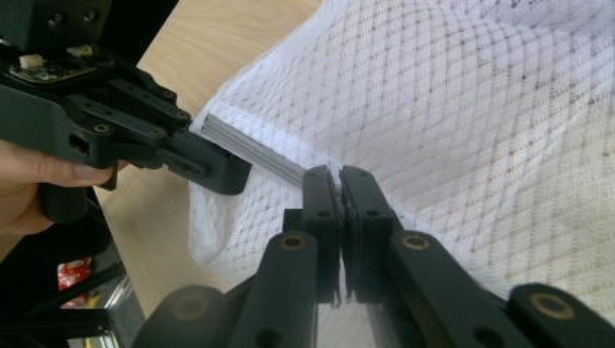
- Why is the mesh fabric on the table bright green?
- The mesh fabric is white, not bright green.
- Is the camera more than 10 in away from the point at (254, 148)? Reply YES or NO.
- NO
- How far off is the spot at pixel (60, 144) from whoever took this picture? A rough figure will do.
- 5 in
- Find the distance between the point at (254, 148) and the spot at pixel (578, 174). A rough figure will do.
- 5 in
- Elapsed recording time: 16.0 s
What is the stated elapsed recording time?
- 16.0 seconds
- Measure the straight-line distance from the spot at pixel (556, 93) to the spot at pixel (372, 226). A rough figure will do.
- 4 in
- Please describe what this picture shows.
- Black robotic grippers, one of them held by a hand, are positioned at a white mesh fabric item with a grey strip, which lies on a light wooden surface.
